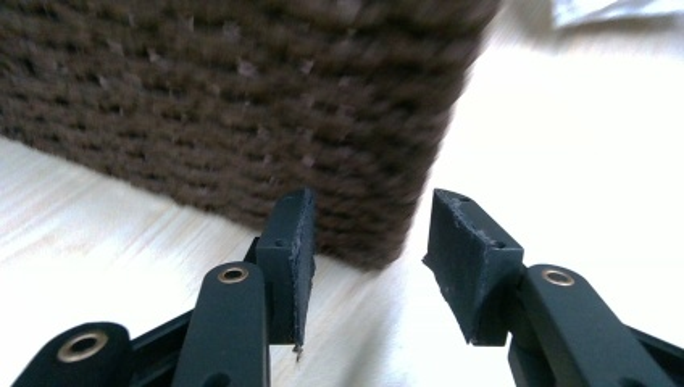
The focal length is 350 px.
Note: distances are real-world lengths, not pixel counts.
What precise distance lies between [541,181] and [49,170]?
246 millimetres

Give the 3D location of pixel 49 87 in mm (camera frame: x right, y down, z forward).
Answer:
(-107, -39, 127)

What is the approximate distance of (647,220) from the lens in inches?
6.56

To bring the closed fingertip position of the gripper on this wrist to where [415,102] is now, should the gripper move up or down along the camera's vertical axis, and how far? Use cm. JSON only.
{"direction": "up", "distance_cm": 2.6}

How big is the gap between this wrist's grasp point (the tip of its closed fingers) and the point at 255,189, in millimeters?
46

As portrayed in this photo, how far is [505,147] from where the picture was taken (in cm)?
19.1

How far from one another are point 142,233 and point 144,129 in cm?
5.1

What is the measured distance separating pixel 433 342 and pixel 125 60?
0.460 ft

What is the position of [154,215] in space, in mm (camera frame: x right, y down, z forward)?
(-84, 10, 158)

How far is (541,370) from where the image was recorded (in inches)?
2.49

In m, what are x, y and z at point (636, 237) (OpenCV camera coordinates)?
(0.138, 0.021, 0.161)

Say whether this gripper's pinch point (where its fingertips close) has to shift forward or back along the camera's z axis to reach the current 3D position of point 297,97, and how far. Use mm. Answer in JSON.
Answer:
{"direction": "back", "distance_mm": 25}

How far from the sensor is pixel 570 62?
241 mm

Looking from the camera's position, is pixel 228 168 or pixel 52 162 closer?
pixel 228 168

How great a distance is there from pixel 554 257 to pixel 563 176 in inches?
2.00

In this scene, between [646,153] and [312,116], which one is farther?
[646,153]

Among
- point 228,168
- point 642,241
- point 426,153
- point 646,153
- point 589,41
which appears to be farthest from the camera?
point 589,41

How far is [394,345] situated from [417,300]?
0.020 metres

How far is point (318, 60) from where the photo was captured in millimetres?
77

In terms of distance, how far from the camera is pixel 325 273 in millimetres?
146

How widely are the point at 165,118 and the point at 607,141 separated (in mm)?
225

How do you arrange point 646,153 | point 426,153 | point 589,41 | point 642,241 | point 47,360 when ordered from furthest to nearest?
point 589,41, point 646,153, point 642,241, point 426,153, point 47,360

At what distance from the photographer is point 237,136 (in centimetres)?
10.9

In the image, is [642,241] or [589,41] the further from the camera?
[589,41]

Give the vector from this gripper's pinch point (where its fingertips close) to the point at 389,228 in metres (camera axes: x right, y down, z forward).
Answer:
(0.005, 0.005, 0.000)

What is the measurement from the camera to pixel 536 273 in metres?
0.067

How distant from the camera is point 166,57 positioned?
9.4 cm
